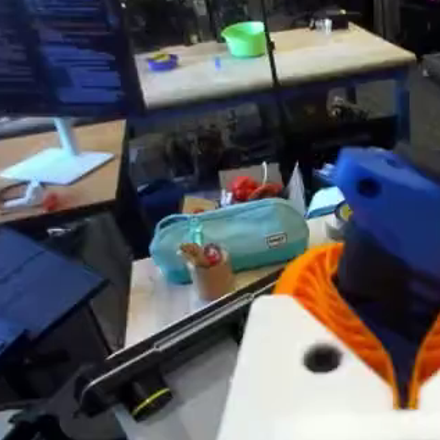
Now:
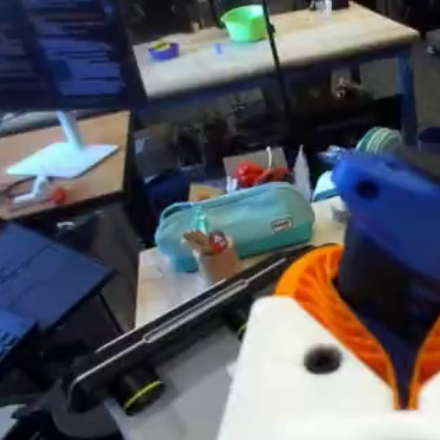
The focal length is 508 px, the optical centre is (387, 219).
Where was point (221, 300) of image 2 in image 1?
[228, 312]
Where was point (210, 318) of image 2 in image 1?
[217, 329]
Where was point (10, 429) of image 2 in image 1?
[8, 434]
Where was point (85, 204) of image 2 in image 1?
[76, 212]
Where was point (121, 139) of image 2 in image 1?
[116, 148]
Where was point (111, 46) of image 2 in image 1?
[113, 56]
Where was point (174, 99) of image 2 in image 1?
[171, 110]
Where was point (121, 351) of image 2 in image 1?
[132, 359]
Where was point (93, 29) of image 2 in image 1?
[96, 38]
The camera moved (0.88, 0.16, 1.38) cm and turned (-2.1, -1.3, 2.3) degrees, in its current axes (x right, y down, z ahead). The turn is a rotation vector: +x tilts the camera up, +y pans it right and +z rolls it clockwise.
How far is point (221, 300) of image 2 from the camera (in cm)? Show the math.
Match in image 1: (228, 312)
Lens distortion: small
Corrected for the turn = (228, 312) rotated by (2.1, 1.3, -2.3) degrees = (245, 298)
Disparity in x = 245 - 221 = 24 px
Pixels from centre = 245 - 387 = -142 px
Depth = (focal length * move right - pixels from centre * move ahead) / disparity = (508 * 0.88 - (-142) * 1.38) / 24 = (447.04 - (-195.96)) / 24 = 643 / 24 = 26.8 cm
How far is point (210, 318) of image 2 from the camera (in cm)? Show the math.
Match in image 1: (217, 329)
Lens distortion: small
Corrected for the turn = (217, 329) rotated by (2.1, 1.3, -2.3) degrees = (235, 315)
Disparity in x = 235 - 210 = 25 px
Pixels from centre = 235 - 387 = -152 px
Depth = (focal length * move right - pixels from centre * move ahead) / disparity = (508 * 0.88 - (-152) * 1.38) / 25 = (447.04 - (-209.76)) / 25 = 656.8 / 25 = 26.3 cm
